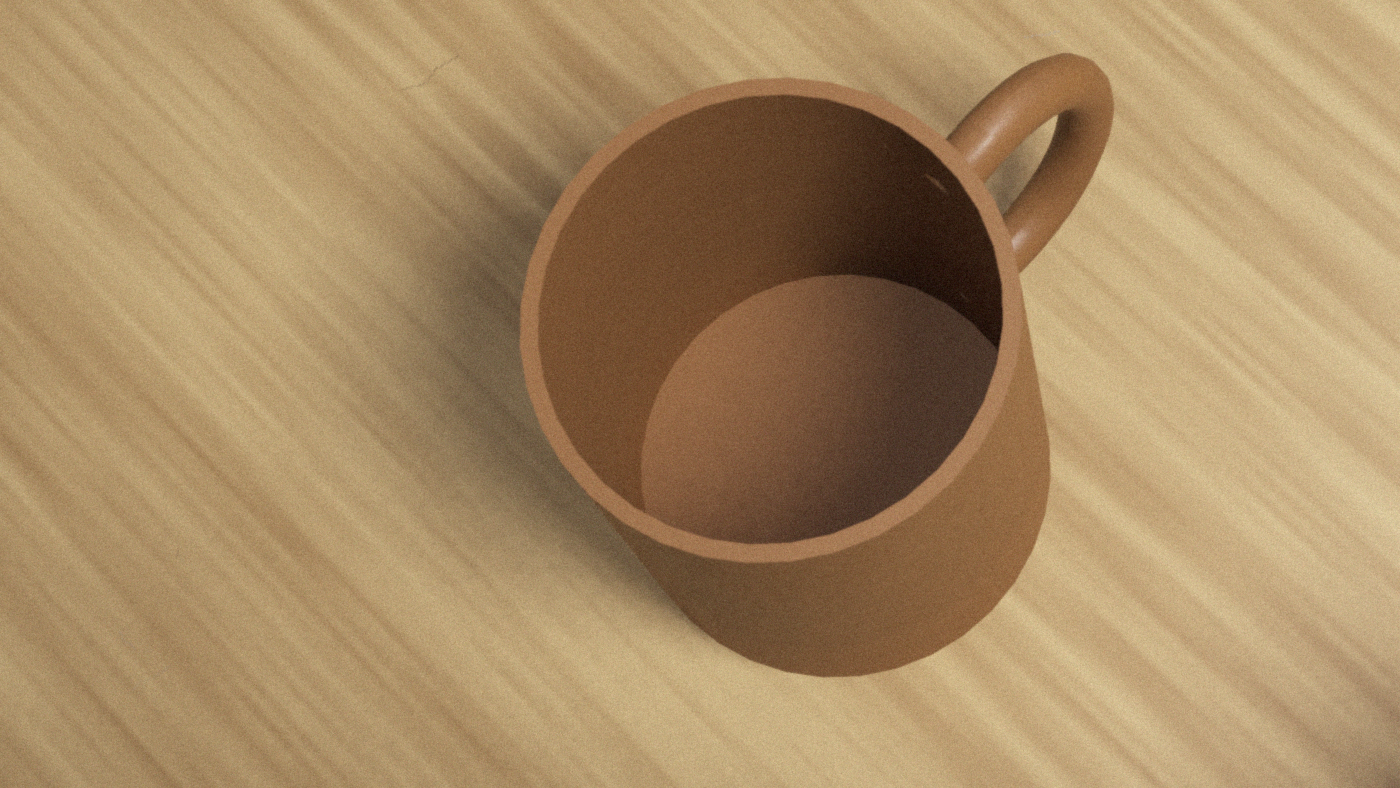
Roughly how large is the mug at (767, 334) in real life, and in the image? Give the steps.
Actual span ≈ 8.8 cm
Opposite edges: (523, 293), (1038, 381)
Apparent span = √((1038 − 523)² + (381 − 293)²) = 522 px
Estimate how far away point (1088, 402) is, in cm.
59.4
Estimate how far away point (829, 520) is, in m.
0.591
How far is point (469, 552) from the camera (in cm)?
60.5
